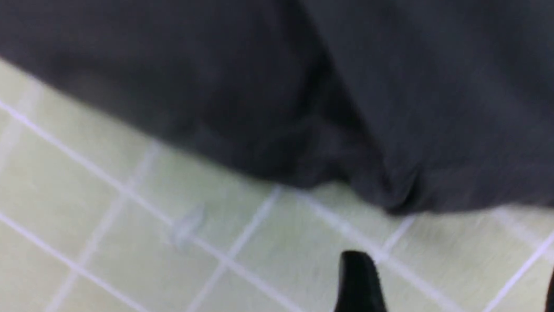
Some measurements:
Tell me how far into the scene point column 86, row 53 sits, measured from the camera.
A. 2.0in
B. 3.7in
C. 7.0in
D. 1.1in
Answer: C.
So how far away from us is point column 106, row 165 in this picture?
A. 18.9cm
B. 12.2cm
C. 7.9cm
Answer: A.
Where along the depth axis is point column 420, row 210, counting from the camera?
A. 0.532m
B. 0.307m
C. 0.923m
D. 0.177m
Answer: D.
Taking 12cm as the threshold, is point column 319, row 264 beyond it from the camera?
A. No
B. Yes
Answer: B.
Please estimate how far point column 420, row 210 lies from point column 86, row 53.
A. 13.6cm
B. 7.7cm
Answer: A.
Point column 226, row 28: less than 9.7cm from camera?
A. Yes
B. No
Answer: B.
